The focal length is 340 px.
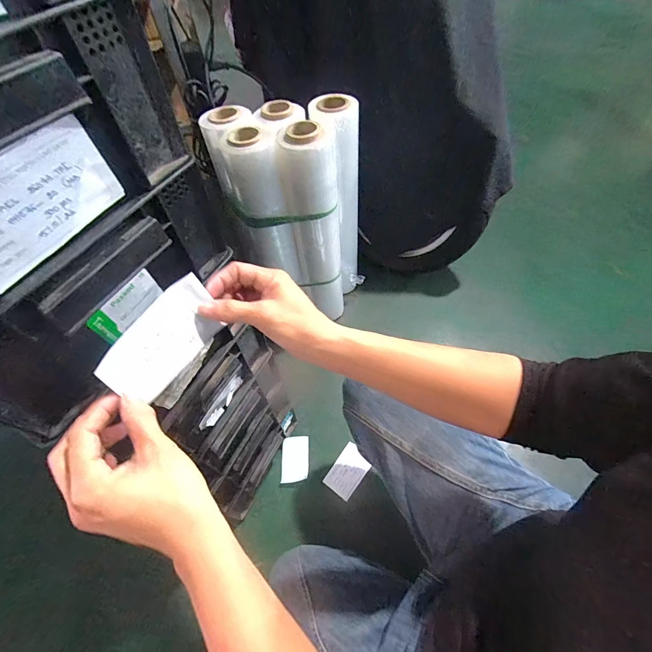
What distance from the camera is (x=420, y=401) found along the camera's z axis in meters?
0.323

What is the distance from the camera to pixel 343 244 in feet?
2.823

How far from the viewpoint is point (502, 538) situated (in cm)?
40.0

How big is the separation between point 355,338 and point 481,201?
2.999 feet

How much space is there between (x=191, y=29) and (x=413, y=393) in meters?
0.733

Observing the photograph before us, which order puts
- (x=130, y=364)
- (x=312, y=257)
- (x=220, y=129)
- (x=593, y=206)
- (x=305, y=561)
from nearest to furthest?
(x=130, y=364)
(x=305, y=561)
(x=220, y=129)
(x=312, y=257)
(x=593, y=206)

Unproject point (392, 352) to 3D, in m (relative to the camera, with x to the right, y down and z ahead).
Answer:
(0.060, 0.024, 0.311)

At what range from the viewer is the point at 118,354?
249mm

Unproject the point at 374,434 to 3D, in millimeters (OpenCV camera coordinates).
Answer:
(73, 162, 516)

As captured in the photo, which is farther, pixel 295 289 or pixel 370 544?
pixel 370 544

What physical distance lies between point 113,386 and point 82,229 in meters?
0.114

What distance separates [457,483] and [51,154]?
0.512 metres

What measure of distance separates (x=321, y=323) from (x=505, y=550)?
1.120 feet

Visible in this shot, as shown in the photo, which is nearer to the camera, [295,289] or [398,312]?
[295,289]

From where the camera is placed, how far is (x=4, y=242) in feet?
0.675

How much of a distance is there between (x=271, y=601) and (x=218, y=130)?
0.687m

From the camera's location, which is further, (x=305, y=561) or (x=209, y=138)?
(x=209, y=138)

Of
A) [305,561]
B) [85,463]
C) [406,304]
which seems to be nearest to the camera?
[85,463]

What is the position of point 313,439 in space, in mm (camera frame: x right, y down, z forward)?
(-29, 265, 807)

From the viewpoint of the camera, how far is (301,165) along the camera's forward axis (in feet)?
1.946

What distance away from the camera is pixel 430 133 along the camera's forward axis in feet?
2.627

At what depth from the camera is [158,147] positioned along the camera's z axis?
0.272 meters

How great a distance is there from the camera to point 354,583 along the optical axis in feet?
1.674
